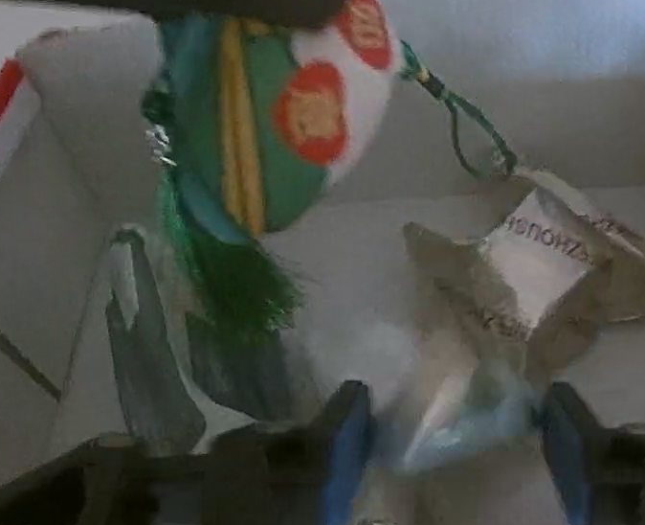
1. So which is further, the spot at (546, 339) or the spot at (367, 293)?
the spot at (367, 293)
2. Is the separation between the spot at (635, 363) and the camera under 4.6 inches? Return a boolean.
false
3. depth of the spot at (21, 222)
11.2 inches
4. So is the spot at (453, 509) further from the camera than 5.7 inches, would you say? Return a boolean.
true
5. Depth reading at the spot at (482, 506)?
9.2 inches
